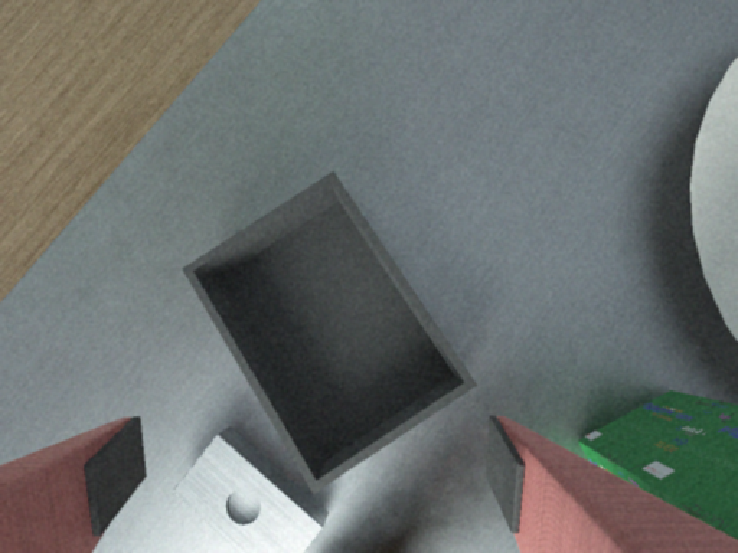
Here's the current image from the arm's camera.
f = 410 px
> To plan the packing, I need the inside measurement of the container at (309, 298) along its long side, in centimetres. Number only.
11
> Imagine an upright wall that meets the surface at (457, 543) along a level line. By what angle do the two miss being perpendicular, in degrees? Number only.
0
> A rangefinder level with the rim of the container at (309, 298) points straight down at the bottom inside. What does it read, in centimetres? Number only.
3
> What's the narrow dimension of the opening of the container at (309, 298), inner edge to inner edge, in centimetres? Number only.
8
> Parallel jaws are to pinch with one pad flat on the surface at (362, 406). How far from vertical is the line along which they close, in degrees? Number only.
0
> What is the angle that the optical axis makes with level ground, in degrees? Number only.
82
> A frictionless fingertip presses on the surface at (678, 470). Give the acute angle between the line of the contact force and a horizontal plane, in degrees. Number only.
0
